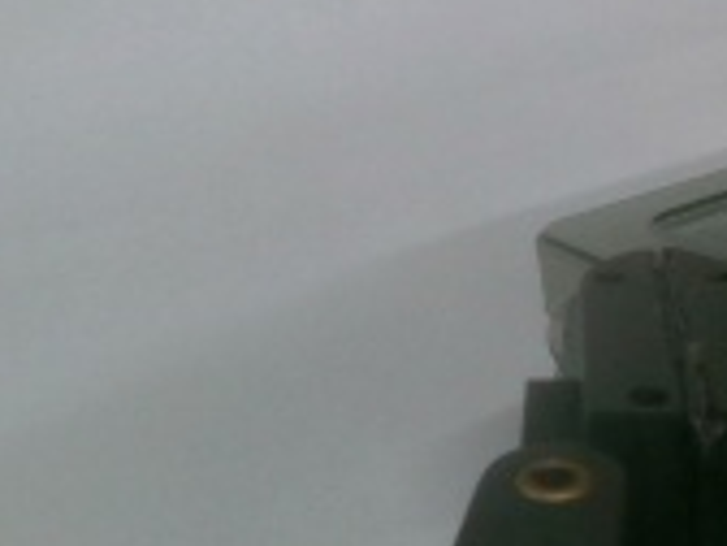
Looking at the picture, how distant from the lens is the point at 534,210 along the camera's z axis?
205mm

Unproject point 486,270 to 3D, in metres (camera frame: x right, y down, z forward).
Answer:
(0.026, 0.000, 0.196)

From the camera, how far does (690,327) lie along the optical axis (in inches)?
3.56

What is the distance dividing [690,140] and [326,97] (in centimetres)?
8.7

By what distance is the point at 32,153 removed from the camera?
0.21 metres

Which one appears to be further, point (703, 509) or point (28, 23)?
point (28, 23)

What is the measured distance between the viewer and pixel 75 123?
21.6cm

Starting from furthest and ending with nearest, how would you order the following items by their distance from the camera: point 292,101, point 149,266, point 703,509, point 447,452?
point 292,101
point 149,266
point 447,452
point 703,509

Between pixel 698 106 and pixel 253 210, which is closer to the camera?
pixel 253 210

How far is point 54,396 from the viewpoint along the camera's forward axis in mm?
181

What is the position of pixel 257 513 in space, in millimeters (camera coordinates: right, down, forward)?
(-17, 41, 168)

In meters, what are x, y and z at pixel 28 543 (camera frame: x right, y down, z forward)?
(-0.052, 0.044, 0.166)

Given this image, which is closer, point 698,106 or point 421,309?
point 421,309

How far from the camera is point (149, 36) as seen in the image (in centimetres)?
23.2

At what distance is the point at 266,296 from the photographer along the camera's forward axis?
192 millimetres

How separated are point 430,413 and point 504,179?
6.0 cm

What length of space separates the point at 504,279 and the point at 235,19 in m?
0.10

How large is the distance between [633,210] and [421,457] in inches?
2.99

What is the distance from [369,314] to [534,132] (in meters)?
0.06

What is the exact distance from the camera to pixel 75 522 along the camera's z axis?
0.550ft

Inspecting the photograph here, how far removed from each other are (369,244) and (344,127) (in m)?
0.03

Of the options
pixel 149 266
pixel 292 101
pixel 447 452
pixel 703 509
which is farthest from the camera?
pixel 292 101

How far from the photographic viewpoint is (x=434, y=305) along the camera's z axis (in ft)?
0.63
